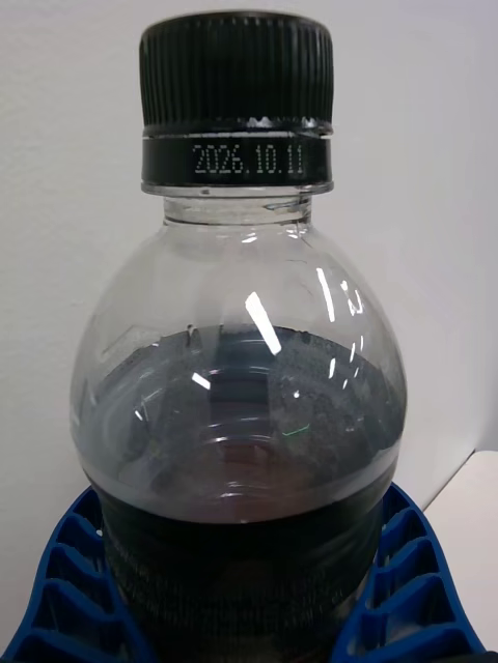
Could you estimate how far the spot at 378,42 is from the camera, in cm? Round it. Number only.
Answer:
23
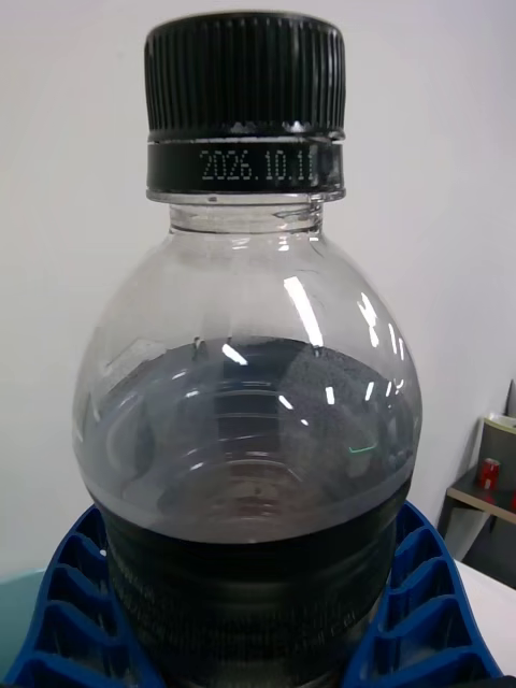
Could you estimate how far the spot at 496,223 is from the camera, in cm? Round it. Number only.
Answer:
90
